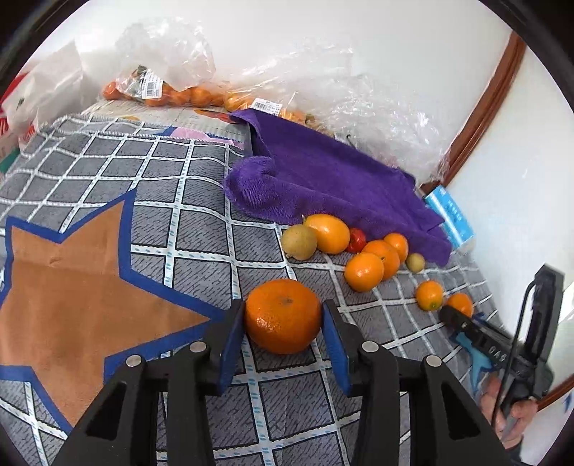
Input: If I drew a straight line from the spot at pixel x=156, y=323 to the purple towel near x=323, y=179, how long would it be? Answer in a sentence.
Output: Taking depth into account, the spot at pixel x=156, y=323 and the purple towel near x=323, y=179 are 25.1 cm apart.
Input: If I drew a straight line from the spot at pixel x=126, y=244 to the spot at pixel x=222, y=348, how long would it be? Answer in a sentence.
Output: Taking depth into account, the spot at pixel x=126, y=244 and the spot at pixel x=222, y=348 are 9.0 cm apart.
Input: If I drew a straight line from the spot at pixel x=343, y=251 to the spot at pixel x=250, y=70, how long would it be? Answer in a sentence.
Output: Taking depth into account, the spot at pixel x=343, y=251 and the spot at pixel x=250, y=70 are 38.0 cm apart.
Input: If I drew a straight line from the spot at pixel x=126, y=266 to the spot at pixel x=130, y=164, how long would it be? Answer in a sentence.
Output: Taking depth into account, the spot at pixel x=126, y=266 and the spot at pixel x=130, y=164 are 11.5 cm apart.
